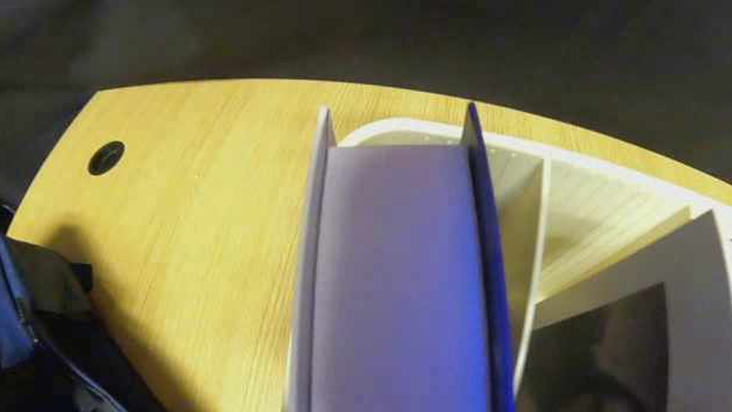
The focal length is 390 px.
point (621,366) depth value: 10 centimetres
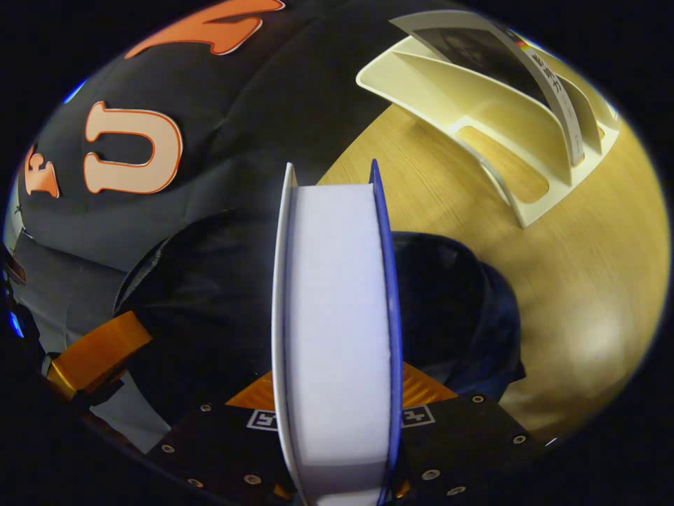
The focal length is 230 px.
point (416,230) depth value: 32 centimetres
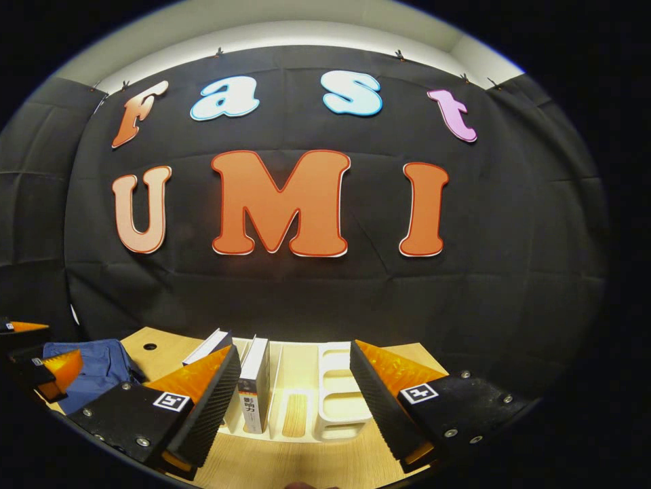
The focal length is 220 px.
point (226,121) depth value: 50 centimetres
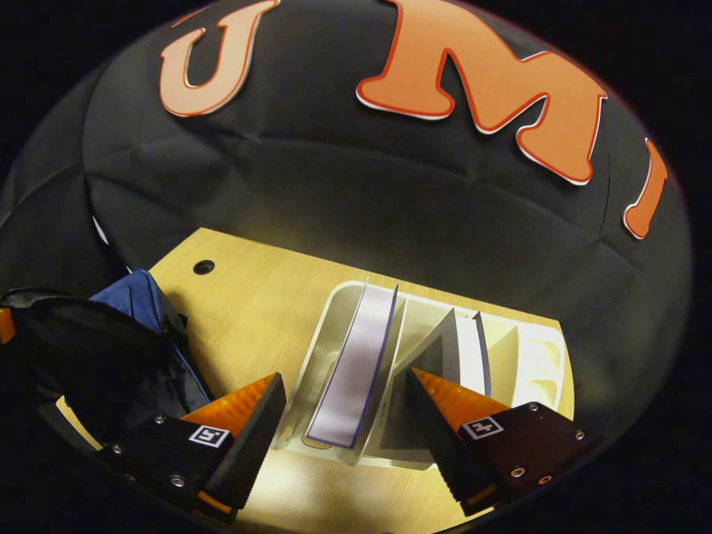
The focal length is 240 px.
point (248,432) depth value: 7 centimetres
